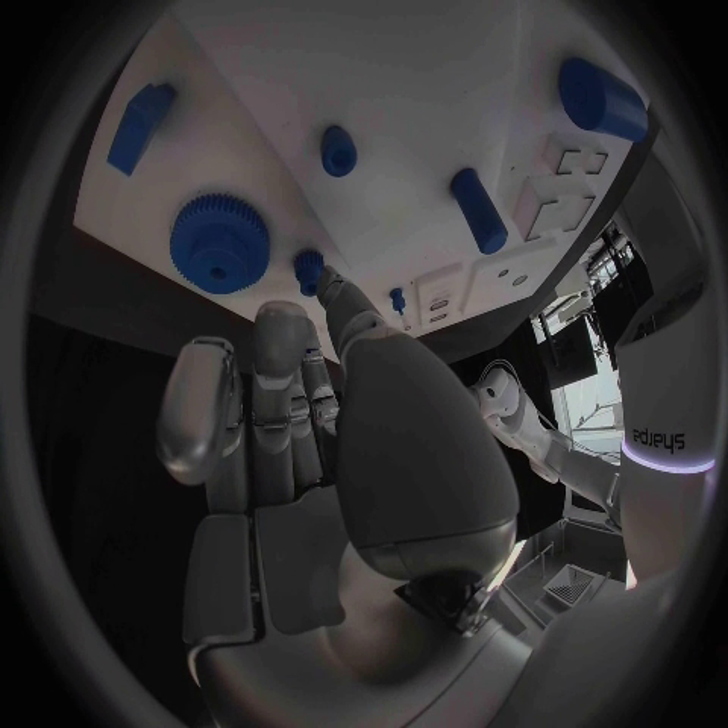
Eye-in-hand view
How far apart are the small peg near 398,298 and the spot at 340,185 in real space, point to point? Tell me briefly.
approx 0.127 m

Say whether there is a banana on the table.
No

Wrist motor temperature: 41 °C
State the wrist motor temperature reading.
41 °C

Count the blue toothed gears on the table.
Two

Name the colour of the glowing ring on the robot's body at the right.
Pale purple

